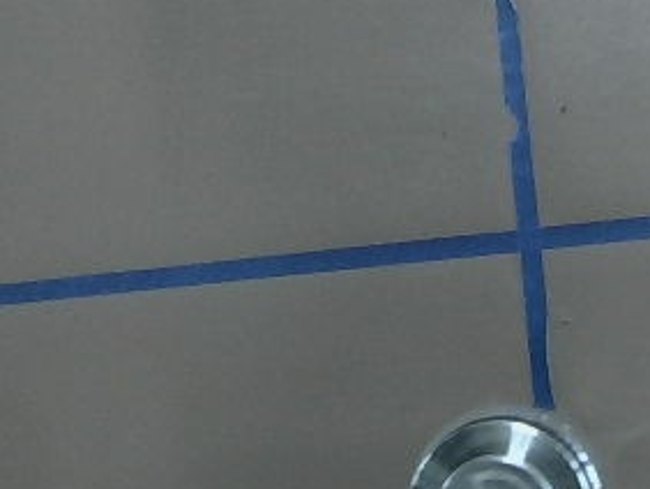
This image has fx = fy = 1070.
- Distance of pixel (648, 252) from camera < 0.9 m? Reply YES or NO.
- YES
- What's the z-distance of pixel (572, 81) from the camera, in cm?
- Roughly 46.8 cm from the viewpoint.
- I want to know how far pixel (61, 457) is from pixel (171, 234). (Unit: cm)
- ~10.9 cm
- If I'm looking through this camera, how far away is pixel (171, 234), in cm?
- Roughly 50.1 cm.
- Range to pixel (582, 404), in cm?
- Depth: 44.7 cm.
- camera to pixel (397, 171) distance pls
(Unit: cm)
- That's 48.1 cm.
